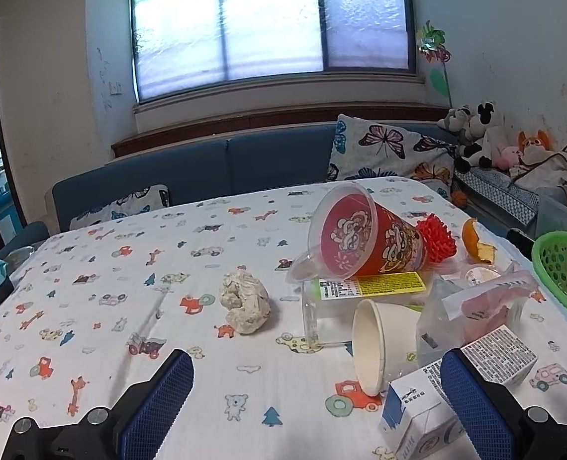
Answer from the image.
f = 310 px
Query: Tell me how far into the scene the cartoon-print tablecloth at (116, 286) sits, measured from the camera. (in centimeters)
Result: That's 41.6 centimeters.
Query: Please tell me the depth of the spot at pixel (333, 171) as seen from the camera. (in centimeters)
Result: Looks like 132.5 centimeters.
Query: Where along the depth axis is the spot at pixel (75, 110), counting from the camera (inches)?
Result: 52.0 inches from the camera.
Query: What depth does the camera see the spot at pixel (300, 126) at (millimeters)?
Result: The depth is 1432 millimeters.
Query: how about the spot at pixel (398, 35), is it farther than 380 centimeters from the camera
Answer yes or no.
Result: No.
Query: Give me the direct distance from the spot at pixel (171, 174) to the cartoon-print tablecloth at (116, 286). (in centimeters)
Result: Around 106.2 centimeters.
